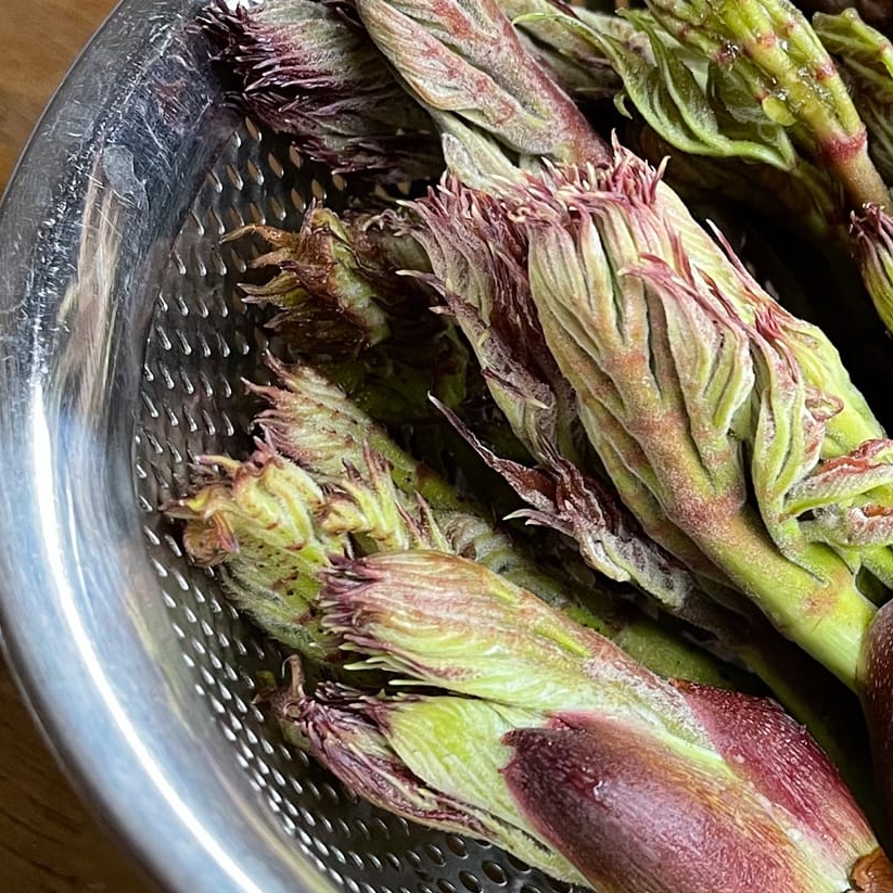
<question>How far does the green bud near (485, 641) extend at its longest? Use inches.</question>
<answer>1.8 in.</answer>
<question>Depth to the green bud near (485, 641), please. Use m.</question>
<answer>0.244 m.</answer>
